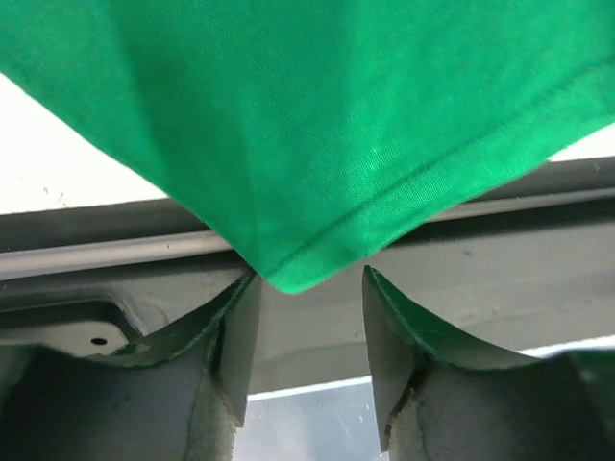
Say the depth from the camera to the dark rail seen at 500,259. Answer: Approximately 16.9 cm
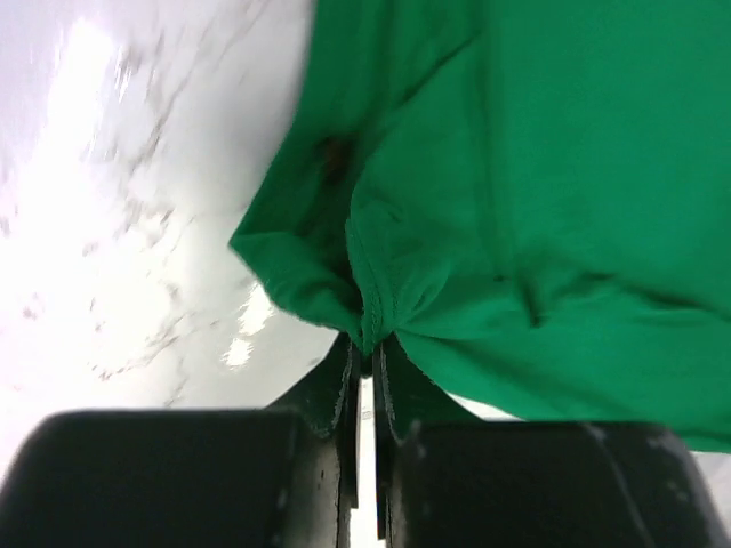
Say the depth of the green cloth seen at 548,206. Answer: Approximately 24.3 cm
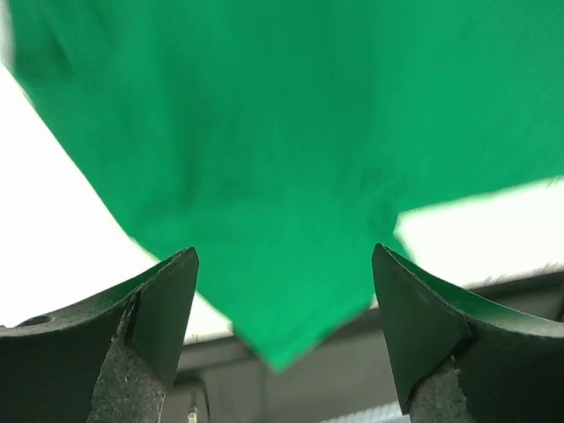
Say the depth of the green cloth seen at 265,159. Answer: Approximately 24.5 cm
